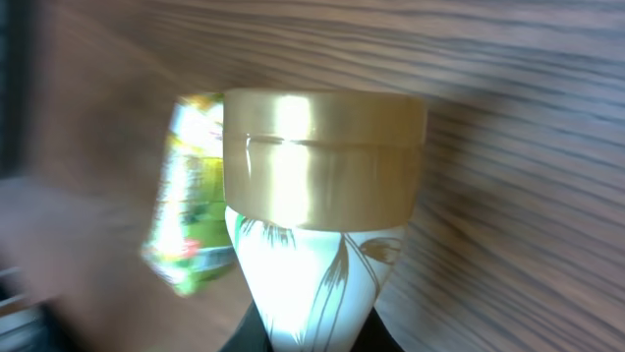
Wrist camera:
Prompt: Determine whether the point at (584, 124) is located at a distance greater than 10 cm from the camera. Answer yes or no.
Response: Yes.

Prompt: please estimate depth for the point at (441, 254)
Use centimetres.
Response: Its depth is about 16.9 cm.

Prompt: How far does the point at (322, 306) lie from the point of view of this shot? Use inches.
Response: The depth is 2.4 in.

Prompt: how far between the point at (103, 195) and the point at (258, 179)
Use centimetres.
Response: approx 33.8 cm

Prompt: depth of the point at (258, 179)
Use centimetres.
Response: That's 6.7 cm.

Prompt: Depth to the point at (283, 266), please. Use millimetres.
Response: 64 mm from the camera.

